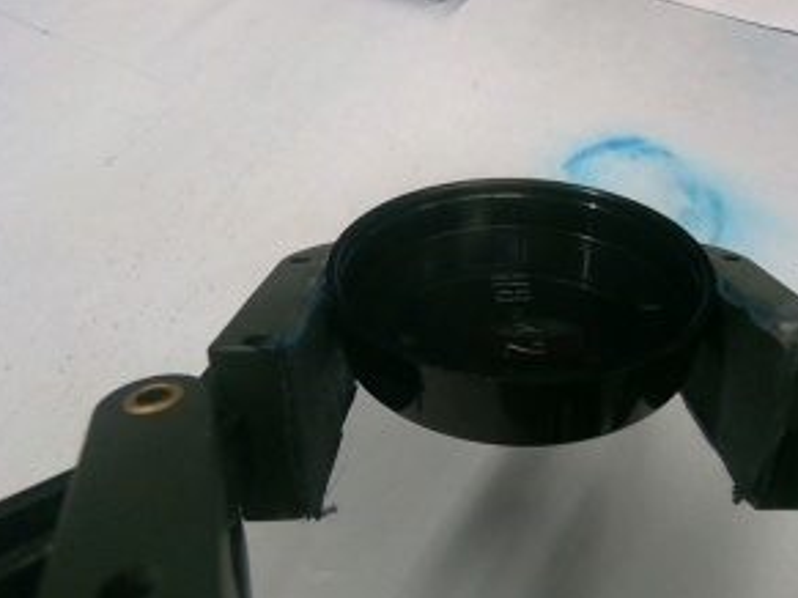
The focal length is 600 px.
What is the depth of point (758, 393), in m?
0.075
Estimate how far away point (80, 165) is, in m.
0.197
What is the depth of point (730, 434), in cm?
8.1
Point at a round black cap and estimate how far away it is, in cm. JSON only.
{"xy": [522, 327], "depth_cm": 9.3}
